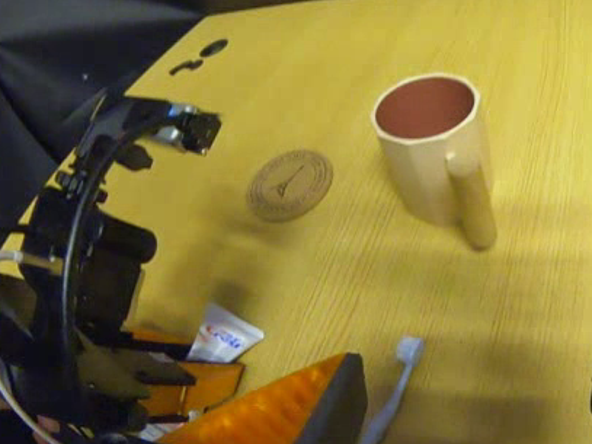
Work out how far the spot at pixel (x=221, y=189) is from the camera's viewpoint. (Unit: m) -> 0.481 meters
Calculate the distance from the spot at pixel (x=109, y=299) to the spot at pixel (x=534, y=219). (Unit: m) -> 0.286 meters
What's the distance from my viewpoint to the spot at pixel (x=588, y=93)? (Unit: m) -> 0.346 meters
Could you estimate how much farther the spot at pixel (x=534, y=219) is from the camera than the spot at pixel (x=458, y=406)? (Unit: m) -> 0.050 meters
